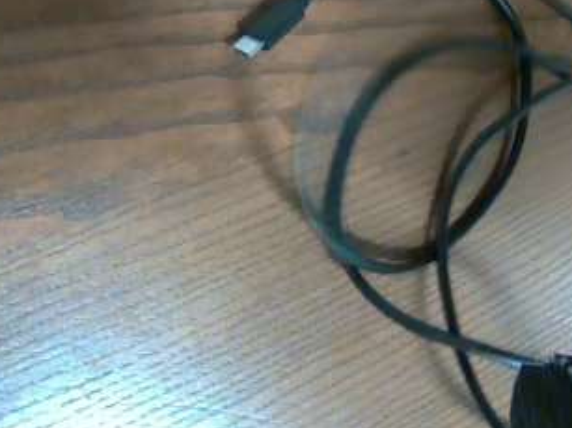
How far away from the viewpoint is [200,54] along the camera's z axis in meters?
0.193

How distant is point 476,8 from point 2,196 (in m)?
0.200

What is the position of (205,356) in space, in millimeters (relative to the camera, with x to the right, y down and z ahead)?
(-26, 46, 198)

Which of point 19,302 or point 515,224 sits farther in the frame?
point 515,224

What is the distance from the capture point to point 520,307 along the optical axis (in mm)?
272

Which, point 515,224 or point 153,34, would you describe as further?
point 515,224

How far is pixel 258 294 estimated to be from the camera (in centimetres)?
20.7

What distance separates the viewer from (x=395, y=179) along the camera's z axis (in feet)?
0.771

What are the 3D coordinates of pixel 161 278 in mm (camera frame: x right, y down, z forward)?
(-39, 20, 189)

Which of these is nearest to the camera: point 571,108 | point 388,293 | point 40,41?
point 40,41

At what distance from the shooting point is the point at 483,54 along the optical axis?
0.843ft

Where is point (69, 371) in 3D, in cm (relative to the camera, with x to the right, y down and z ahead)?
(-6.4, 4.6, 17.6)

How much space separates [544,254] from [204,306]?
0.165 meters

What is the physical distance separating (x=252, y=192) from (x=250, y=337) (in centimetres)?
4.9

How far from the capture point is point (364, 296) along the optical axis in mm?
229

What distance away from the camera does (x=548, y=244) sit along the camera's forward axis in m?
0.281

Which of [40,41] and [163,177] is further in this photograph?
[163,177]

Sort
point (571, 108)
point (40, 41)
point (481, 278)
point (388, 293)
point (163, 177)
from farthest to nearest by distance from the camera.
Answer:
point (571, 108), point (481, 278), point (388, 293), point (163, 177), point (40, 41)

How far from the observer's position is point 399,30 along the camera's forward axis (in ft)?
0.768

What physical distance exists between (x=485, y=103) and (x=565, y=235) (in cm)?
7.7

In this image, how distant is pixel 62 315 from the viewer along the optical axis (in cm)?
17.5

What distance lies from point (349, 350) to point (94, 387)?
93mm

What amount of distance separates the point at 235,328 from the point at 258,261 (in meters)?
0.023
